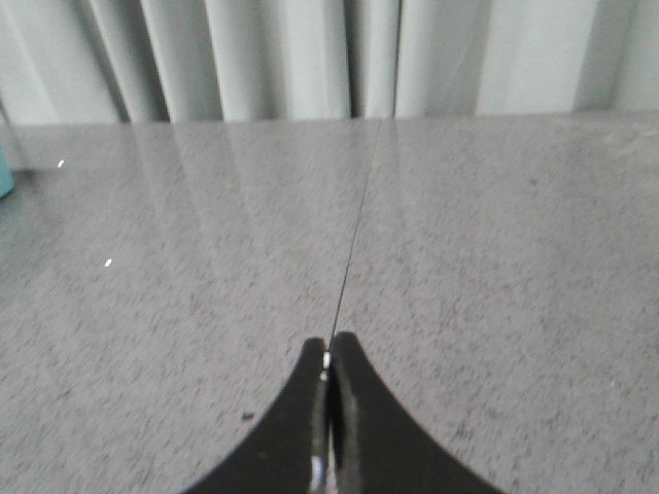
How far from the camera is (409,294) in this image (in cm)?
38.4

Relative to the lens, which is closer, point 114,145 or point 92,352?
point 92,352

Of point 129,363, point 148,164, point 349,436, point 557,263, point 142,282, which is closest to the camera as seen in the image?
point 349,436

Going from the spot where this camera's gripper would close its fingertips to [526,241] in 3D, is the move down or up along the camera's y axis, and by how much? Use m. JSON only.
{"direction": "up", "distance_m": 0.027}

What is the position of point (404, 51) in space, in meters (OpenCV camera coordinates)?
(0.098, -0.232, 0.645)

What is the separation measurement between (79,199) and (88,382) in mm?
294

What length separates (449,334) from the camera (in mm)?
345

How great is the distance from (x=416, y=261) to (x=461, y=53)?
363mm

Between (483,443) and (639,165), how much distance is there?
384 mm

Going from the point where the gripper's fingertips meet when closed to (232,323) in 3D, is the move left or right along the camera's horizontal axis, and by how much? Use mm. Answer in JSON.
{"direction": "left", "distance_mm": 72}

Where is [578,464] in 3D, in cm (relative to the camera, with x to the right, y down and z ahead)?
(12.8, 11.7, 26.1)

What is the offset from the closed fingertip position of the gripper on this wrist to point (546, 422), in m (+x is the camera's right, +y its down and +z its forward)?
(0.118, 0.072, 0.166)

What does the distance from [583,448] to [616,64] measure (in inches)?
21.47

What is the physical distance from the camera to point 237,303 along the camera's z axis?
39.3 centimetres

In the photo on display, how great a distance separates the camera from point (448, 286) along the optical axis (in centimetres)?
38.7

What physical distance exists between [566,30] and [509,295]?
15.74 inches

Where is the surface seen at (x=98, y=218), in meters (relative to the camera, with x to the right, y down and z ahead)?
(-0.235, -0.017, 0.526)

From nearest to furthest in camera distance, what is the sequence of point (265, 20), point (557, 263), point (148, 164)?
point (557, 263) → point (148, 164) → point (265, 20)

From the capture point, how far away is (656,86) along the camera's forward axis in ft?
2.08

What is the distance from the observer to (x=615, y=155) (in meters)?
0.54

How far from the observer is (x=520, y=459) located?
266mm

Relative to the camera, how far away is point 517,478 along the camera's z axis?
0.26 meters

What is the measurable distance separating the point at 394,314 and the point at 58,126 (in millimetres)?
657

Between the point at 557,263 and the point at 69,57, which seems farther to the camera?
the point at 69,57

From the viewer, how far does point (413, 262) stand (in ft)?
1.37

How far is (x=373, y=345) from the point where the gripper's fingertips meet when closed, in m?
0.23

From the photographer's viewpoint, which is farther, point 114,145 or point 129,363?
point 114,145
